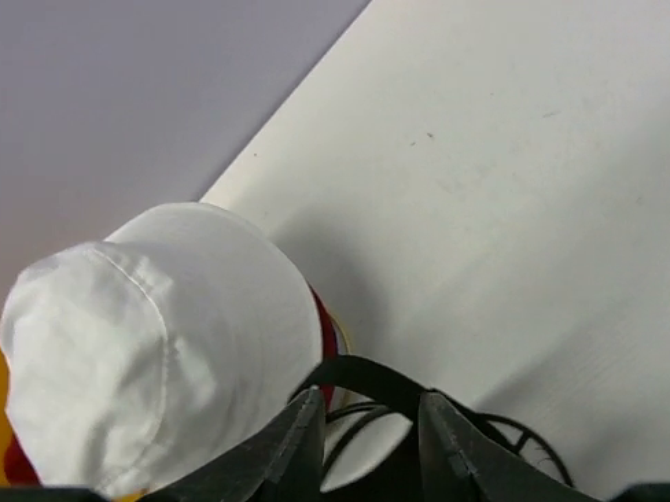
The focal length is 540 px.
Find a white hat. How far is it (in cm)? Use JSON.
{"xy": [157, 342], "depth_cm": 30.6}
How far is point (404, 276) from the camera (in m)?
0.478
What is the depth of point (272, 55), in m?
0.548
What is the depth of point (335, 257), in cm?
52.1
